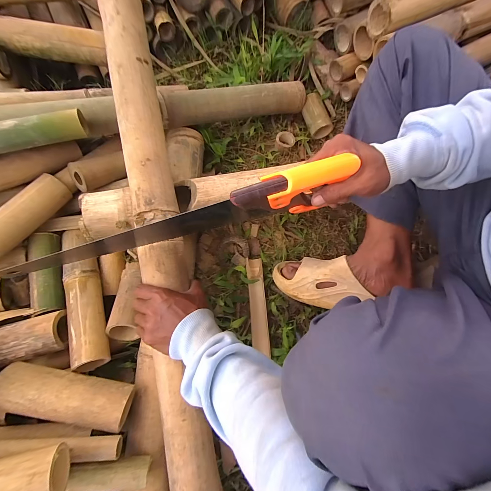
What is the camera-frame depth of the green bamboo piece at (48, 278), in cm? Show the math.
Edge pixels: (42, 232), (48, 311)
True size parallel to the image plane ≈ 15.1 cm
Apparent size = √((48 - 42)² + (311 - 232)²) = 79 px
Focal length ≈ 250 px
Depth = focal length · true size / apparent size = 250 · 15.1 / 79 = 47.8 cm
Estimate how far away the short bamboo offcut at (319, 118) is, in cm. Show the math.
Edge pixels: (307, 94), (325, 137)
True size parallel to the image plane ≈ 12.0 cm
Apparent size = √((325 - 307)² + (137 - 94)²) = 47 px
Depth = focal length · true size / apparent size = 250 · 12.0 / 47 = 63.8 cm
